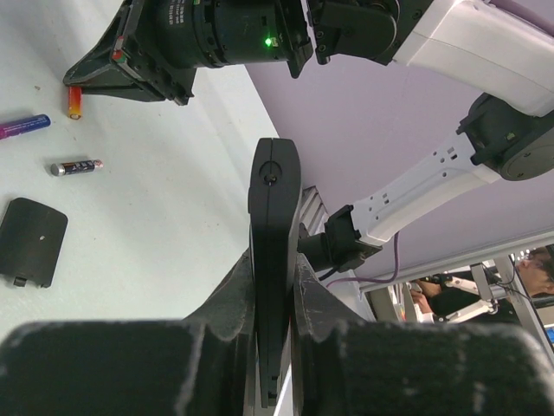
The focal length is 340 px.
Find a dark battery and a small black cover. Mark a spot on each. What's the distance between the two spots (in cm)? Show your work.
Dark battery: pixel (61, 169), depth ≈ 26.2 cm
Small black cover: pixel (33, 227), depth ≈ 23.0 cm
Offset across the image ≈ 4.4 cm
Depth offset = 26.2 − 23.0 = 3.2 cm
Straight-line distance = √(offset across the image² + depth offset²) = √(4.4² + 3.2²) = 5.4 cm
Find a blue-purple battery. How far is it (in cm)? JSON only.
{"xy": [28, 125], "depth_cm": 25.0}
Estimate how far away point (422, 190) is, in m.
0.42
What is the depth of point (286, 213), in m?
0.08
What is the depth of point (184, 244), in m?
0.37
